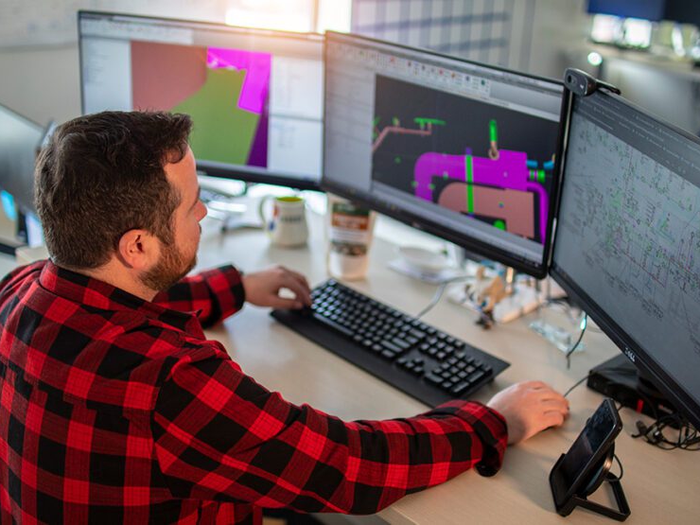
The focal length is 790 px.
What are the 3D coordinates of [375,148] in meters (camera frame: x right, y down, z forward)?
(0.05, -0.24, 1.69)

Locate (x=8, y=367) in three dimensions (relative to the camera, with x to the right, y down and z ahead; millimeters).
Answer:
(-433, 133, 1014)

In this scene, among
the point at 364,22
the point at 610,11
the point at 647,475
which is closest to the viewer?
the point at 647,475

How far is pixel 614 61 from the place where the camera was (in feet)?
16.8

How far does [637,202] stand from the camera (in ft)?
3.79

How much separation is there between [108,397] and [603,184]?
0.81 meters

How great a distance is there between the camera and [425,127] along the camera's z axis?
1.57 m

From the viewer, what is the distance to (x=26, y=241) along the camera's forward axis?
6.75ft

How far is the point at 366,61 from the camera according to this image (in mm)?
1637

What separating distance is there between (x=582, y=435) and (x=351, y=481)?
0.36 meters

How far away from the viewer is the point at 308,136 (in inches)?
74.5

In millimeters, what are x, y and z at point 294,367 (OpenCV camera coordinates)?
(-101, 191, 1443)

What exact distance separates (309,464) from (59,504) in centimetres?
32

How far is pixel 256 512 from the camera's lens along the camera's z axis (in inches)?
46.4

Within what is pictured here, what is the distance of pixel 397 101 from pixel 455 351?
1.71ft

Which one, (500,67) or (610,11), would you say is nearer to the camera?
(500,67)

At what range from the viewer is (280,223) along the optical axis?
6.44 feet

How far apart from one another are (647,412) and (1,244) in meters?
1.58

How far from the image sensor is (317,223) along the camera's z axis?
2136 mm

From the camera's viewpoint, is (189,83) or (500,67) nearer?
(500,67)

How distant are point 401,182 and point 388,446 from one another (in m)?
0.72

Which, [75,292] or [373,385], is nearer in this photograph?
[75,292]

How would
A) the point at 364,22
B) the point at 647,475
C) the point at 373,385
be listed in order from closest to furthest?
the point at 647,475, the point at 373,385, the point at 364,22
